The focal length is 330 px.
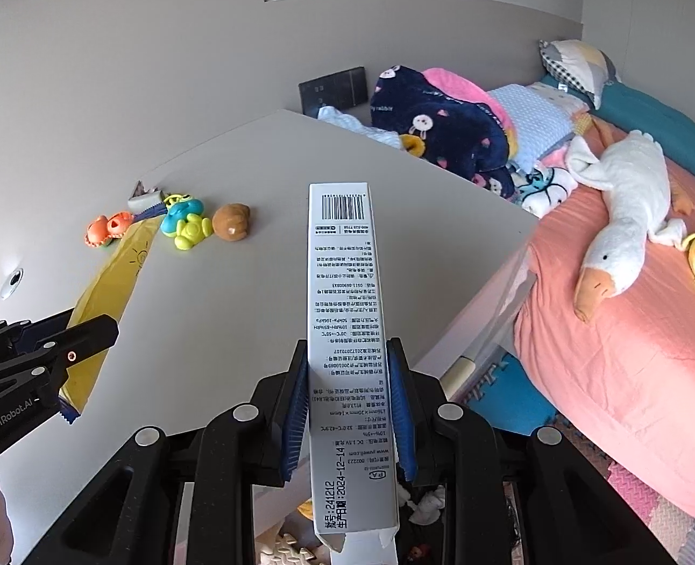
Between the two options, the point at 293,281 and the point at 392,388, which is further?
the point at 293,281

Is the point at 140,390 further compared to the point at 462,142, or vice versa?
the point at 462,142

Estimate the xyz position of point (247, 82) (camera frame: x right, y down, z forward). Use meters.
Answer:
(-0.176, -0.346, 0.479)

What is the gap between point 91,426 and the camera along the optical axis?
7.60 inches

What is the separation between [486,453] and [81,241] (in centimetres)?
50.8

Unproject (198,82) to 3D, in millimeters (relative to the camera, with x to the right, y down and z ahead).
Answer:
(-242, -319, 421)

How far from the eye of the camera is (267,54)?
468mm

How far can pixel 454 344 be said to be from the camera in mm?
307

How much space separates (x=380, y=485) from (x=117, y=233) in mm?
393

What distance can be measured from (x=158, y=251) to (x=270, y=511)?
28.5cm

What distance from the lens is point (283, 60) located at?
0.49 metres

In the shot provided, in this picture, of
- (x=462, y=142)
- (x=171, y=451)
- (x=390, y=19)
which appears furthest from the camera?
(x=390, y=19)

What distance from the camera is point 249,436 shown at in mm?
72

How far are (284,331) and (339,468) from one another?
16.1 centimetres

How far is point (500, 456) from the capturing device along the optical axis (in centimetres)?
6.6

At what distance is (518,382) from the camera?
2.992 feet

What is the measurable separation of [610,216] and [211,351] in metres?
0.89

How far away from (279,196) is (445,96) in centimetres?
41.6

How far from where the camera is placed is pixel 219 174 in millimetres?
413

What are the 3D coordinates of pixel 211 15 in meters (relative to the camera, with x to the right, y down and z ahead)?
(-0.215, -0.414, 0.356)

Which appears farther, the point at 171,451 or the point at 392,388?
the point at 392,388

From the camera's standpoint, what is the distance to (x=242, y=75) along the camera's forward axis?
46.4 cm

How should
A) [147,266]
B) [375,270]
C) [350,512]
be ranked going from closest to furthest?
[350,512]
[375,270]
[147,266]
